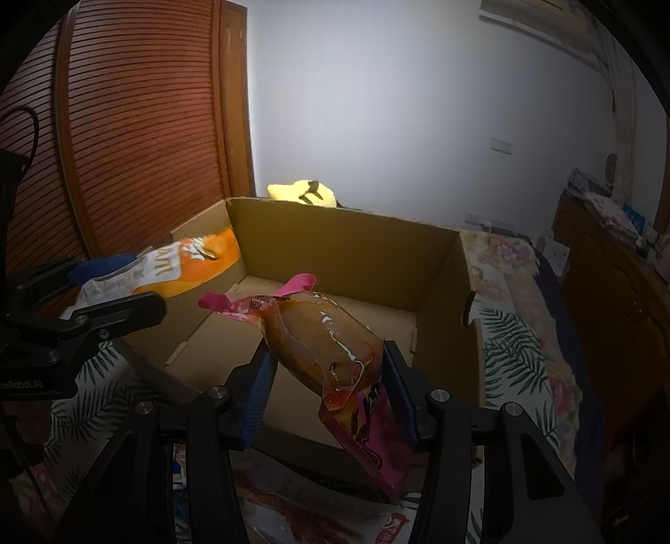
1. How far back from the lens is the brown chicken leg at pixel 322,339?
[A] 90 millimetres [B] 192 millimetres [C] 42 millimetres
[A]
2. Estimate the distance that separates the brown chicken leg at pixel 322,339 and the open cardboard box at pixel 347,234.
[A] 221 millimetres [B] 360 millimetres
[A]
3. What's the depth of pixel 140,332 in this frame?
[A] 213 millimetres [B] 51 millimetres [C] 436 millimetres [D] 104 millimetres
[A]
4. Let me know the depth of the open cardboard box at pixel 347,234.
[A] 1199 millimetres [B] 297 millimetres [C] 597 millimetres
[B]
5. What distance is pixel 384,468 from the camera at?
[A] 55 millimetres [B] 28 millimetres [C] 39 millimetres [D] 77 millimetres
[D]
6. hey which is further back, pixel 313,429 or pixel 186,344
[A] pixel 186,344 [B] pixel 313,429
[A]
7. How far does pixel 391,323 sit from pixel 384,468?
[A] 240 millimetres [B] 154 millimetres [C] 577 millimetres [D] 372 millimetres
[A]
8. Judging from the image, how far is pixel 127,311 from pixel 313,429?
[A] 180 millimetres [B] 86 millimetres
[A]
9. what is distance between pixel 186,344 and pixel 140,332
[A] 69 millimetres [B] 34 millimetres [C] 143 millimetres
[A]
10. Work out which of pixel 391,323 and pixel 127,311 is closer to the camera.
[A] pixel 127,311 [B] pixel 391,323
[A]
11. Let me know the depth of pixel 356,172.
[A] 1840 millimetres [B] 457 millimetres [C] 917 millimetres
[A]
